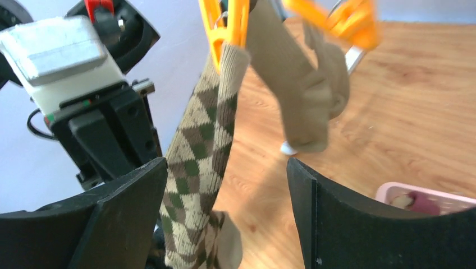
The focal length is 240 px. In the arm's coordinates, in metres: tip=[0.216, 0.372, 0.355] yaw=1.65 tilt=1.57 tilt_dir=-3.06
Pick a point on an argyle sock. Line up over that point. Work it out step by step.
Argyle sock: pixel (196, 162)
Going straight down, the gripper lands at: (226, 164)
Gap right in the picture ≈ -0.025 m
Gap up in the picture ≈ 0.010 m
Picture right, in the arm's axes = (cos(yaw), sin(yaw)) = (cos(1.65), sin(1.65)) = (-0.079, 0.997)
Picture up, in the arm's axes = (-sin(yaw), cos(yaw)) = (-0.997, -0.079)
Move = gap right × picture right + gap up × picture up = -0.025 × (-0.079, 0.997) + 0.010 × (-0.997, -0.079) = (-0.008, -0.026) m
New position = tip + move = (0.216, 0.372) + (-0.008, -0.026) = (0.208, 0.346) m
Length of the move = √((-0.008)² + (-0.026)²) = 0.027 m
Lined up to begin with (within 0.02 m)? 0.027 ≥ 0.02, so no
